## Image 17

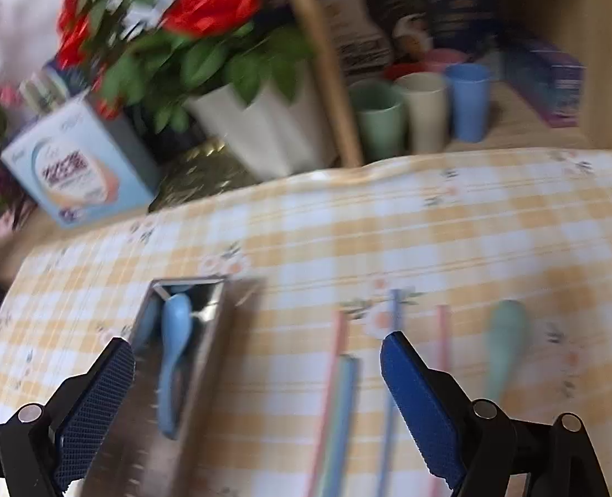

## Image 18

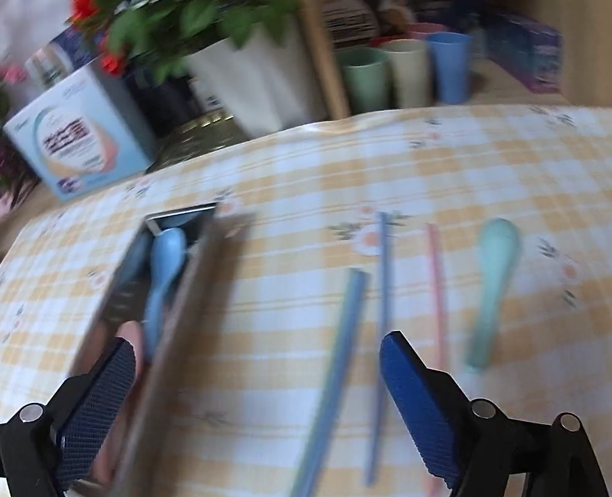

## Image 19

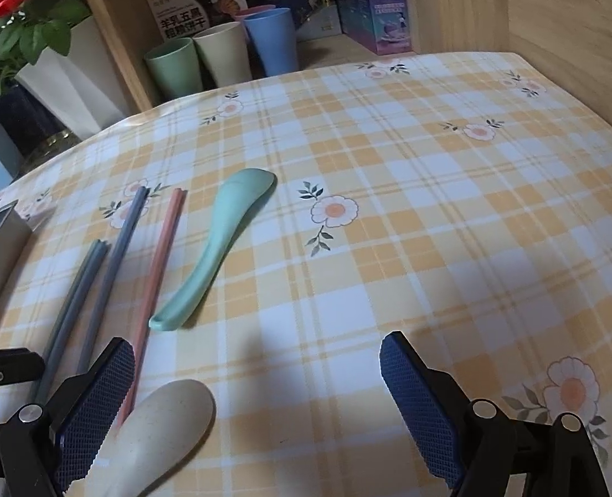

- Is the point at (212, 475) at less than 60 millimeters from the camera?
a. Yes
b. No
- b
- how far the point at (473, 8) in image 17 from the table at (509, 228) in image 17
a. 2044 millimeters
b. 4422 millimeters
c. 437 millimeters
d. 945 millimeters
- c
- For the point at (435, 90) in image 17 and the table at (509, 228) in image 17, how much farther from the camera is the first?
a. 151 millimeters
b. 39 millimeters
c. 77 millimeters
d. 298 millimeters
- c
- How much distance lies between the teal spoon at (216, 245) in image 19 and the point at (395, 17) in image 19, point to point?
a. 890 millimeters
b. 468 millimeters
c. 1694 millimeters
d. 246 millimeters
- b
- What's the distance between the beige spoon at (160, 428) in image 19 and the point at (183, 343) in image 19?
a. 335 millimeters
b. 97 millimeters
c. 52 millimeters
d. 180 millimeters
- c
